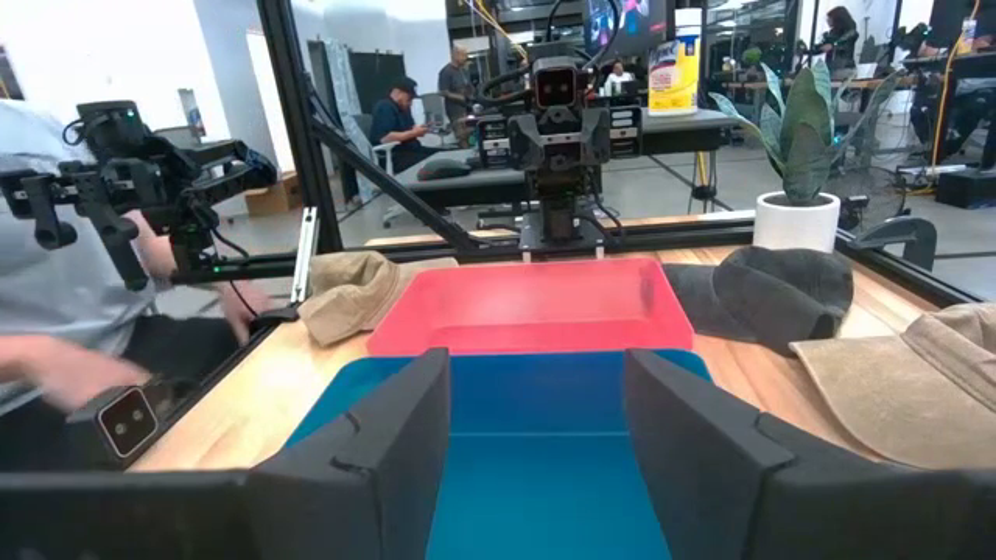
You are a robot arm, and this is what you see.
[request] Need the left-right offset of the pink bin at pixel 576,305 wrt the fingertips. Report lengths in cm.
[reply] It's 7.6 cm to the right.
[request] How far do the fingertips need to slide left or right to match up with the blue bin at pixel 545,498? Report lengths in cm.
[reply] 2.1 cm to the right or so.
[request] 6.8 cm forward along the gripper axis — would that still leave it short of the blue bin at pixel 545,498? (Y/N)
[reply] Y
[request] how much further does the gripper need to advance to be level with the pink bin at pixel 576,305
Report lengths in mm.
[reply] Looks like 403 mm.
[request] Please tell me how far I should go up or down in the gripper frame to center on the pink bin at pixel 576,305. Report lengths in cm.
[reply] For the arm to point straight at the pink bin at pixel 576,305, its up/down shift in the gripper's own frame is 15.8 cm down.
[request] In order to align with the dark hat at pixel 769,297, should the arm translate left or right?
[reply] Right.
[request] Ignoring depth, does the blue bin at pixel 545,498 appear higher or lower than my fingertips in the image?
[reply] In the image, the blue bin at pixel 545,498 appears lower than the fingertips.
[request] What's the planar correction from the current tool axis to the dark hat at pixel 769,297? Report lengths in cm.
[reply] Go 24.2 cm to the right and 12.0 cm down.
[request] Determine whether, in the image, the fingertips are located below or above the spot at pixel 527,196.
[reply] In the image, the fingertips are below the spot at pixel 527,196.
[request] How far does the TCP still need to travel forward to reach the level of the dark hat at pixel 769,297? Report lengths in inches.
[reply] Close to 13.1 in.
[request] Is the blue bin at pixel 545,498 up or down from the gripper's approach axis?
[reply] To aim directly at the blue bin at pixel 545,498, the end effector must shift, in its own frame, down.
